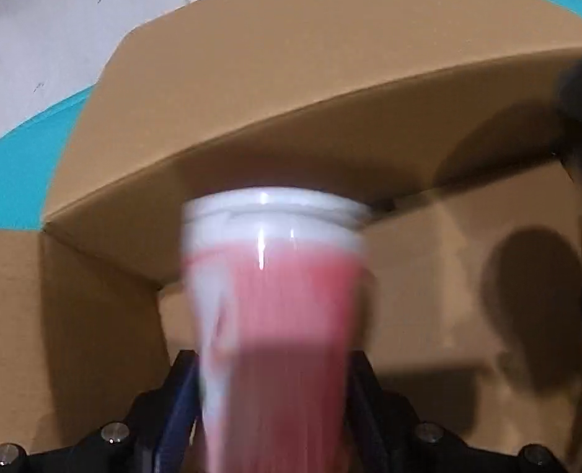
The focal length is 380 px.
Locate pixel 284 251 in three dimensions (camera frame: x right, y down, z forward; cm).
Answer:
(-0.1, 0.4, 9.2)

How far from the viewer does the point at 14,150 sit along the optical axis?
0.767 feet

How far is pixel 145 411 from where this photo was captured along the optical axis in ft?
0.267

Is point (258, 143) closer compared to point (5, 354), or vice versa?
point (5, 354)

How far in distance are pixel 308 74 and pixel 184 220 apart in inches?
2.51

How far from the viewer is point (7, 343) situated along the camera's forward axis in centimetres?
7.7

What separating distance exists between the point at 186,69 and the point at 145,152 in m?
0.054

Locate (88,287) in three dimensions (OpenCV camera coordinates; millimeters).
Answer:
(-71, 17, 119)

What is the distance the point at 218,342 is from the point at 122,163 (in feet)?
0.194

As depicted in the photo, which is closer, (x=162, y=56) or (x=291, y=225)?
(x=291, y=225)

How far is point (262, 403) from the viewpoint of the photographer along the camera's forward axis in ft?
0.287

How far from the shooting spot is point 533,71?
0.349 feet

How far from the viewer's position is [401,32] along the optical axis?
0.117 metres

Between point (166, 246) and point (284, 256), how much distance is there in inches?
2.74

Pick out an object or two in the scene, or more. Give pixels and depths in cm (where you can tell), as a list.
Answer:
- open cardboard box [284,95]: 10.3 cm
- white lid [277,213]

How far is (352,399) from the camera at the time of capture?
0.096 metres

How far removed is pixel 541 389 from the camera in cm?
13.2
